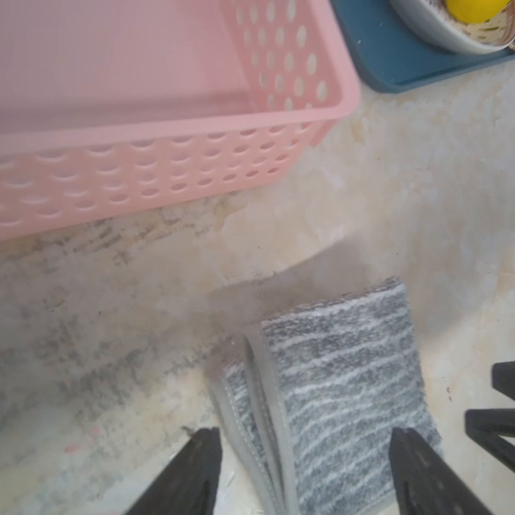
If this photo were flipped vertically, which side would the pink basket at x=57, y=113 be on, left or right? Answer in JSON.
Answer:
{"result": "left"}
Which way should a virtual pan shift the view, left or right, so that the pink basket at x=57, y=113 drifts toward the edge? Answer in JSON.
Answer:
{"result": "right"}
